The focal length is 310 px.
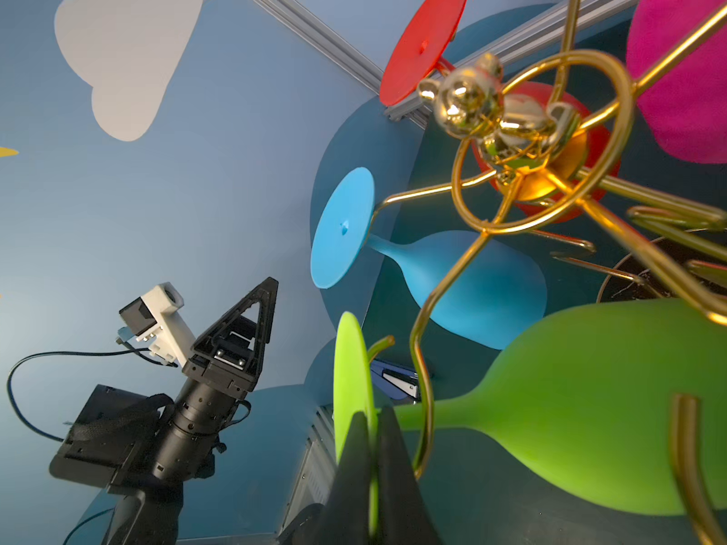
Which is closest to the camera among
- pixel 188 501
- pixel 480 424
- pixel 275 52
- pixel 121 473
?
pixel 480 424

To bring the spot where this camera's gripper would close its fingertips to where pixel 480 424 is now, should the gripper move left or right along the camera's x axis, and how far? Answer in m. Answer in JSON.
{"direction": "right", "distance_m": 0.044}

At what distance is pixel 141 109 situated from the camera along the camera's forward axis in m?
0.516

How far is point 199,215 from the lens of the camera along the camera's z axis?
1.923 feet

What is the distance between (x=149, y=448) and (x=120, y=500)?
53mm

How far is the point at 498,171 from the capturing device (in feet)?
0.382

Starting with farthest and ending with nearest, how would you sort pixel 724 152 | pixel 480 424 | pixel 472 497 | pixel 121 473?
pixel 472 497 → pixel 121 473 → pixel 724 152 → pixel 480 424

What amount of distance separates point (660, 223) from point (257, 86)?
2.185 ft

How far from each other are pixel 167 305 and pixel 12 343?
1.323 ft

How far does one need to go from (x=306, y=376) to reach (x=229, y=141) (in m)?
0.515

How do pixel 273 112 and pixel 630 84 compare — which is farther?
pixel 273 112

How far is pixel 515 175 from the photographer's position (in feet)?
0.379

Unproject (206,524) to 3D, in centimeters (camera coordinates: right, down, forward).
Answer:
(-33.3, 49.8, 69.3)

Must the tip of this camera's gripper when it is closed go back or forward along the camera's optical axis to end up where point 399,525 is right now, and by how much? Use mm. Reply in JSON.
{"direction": "back", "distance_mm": 38}

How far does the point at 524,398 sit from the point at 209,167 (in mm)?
631

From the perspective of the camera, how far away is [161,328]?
0.327m

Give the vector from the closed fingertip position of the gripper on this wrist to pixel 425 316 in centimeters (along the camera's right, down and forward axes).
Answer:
(2.3, -2.9, 1.7)

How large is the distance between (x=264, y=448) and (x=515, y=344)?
74.7 cm

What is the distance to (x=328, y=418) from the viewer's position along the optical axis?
2.393 feet

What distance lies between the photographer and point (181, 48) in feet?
1.728

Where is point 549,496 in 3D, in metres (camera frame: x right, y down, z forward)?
(0.191, 0.215, 0.331)

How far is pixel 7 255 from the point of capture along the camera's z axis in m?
0.475

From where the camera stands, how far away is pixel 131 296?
559 millimetres

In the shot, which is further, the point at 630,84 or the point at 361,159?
the point at 361,159

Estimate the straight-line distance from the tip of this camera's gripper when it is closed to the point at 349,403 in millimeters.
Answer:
14

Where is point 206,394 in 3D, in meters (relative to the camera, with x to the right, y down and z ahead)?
(-0.158, 0.114, 0.319)

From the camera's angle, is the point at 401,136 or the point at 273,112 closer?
the point at 273,112
